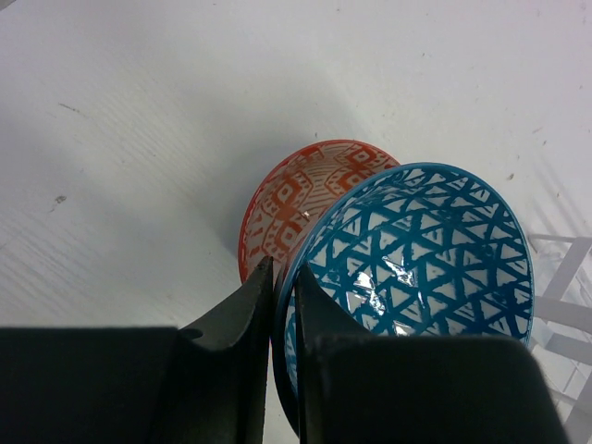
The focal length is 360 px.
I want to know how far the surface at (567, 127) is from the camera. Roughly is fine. 35 centimetres
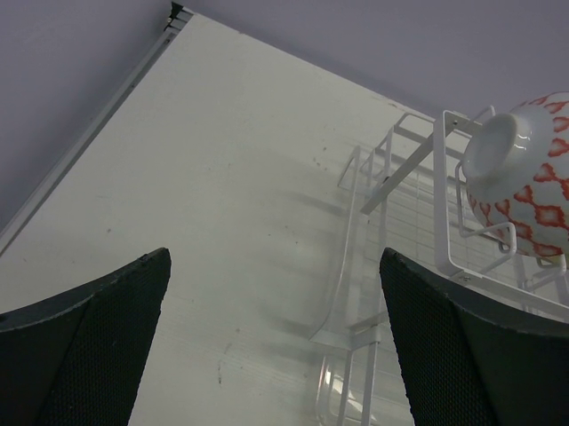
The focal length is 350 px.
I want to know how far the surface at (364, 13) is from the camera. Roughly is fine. 60 centimetres
